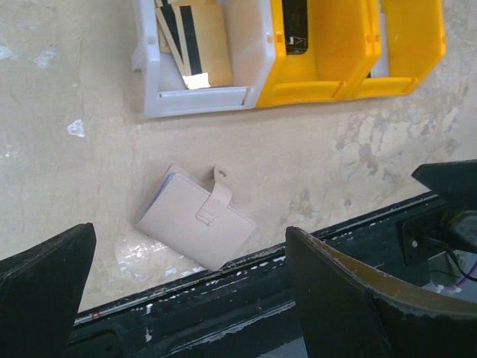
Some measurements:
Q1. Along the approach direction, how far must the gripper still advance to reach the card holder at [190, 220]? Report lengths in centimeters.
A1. 10.6

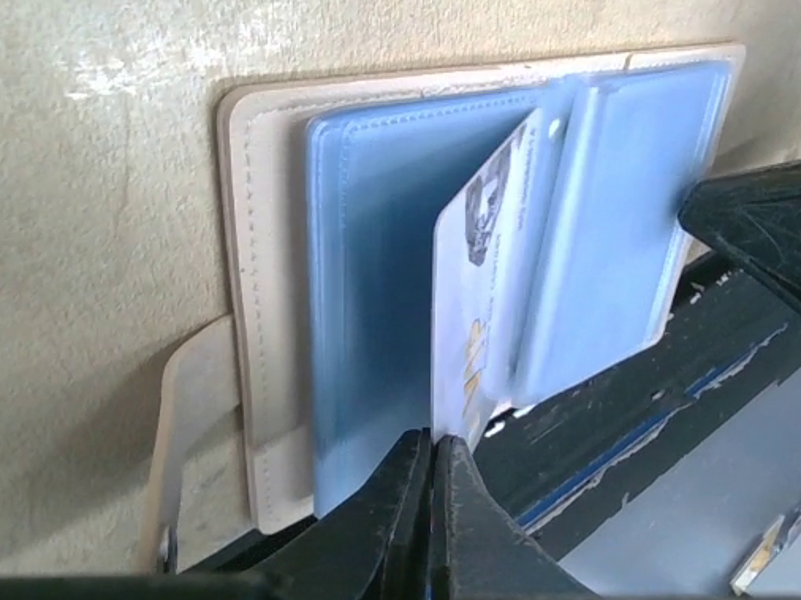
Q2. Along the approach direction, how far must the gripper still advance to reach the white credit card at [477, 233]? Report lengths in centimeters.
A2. 2.3

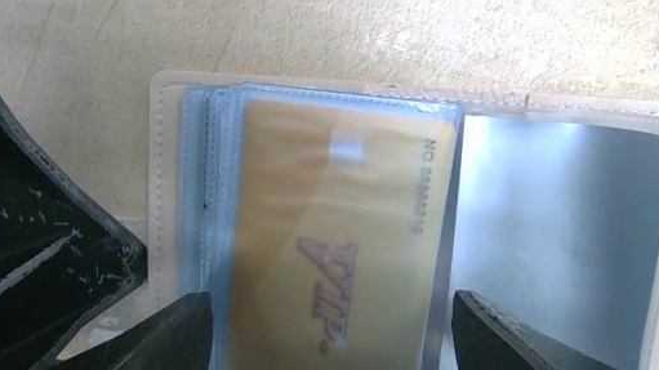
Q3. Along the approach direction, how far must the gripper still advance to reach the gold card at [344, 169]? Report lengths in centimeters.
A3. 2.4

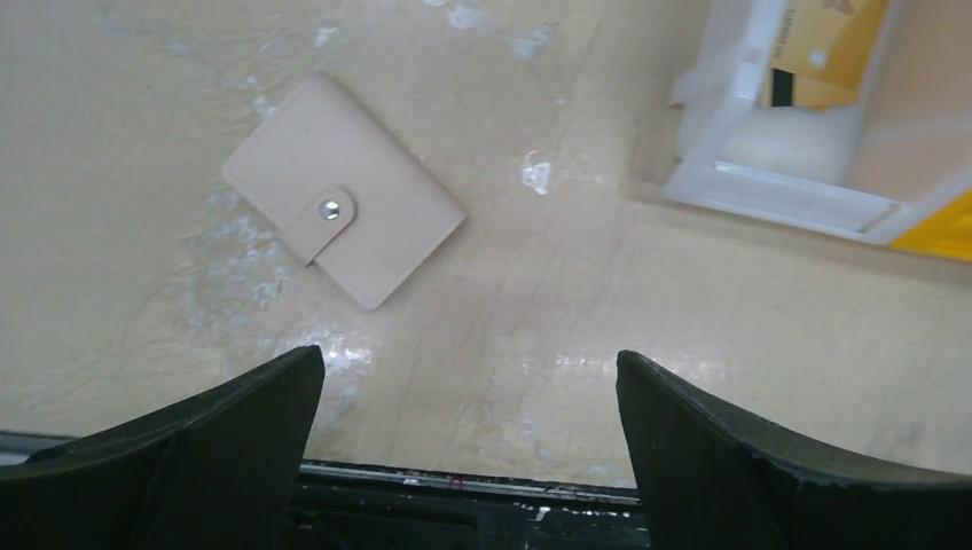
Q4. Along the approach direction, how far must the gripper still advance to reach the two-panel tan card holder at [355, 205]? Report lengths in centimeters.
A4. 11.5

